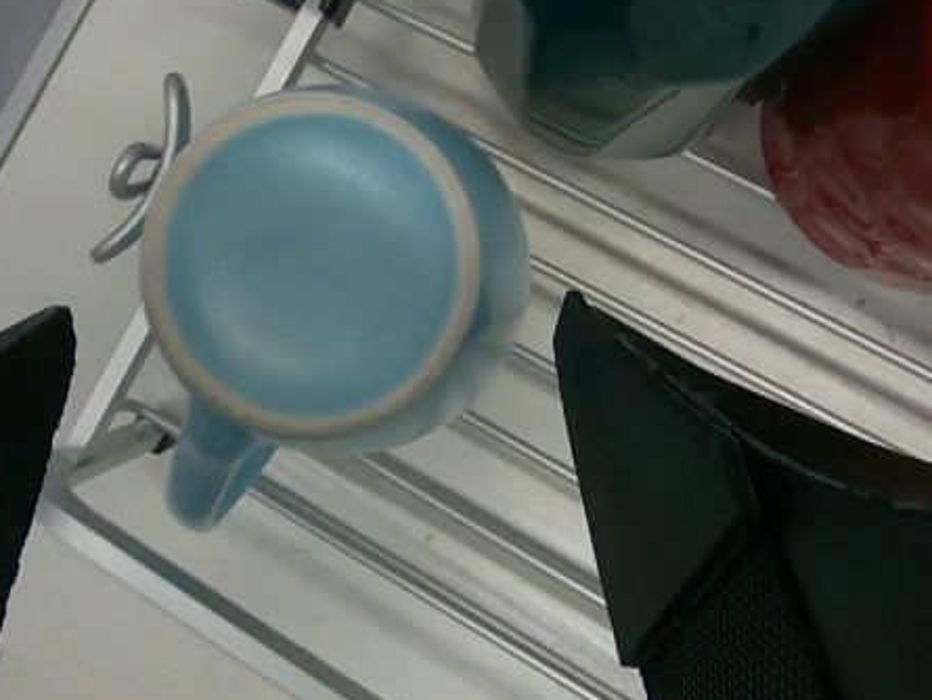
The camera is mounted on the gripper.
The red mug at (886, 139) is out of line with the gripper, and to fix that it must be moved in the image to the left.
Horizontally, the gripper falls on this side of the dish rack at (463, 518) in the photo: left
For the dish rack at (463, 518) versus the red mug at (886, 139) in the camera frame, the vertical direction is down.
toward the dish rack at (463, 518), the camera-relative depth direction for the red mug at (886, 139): farther
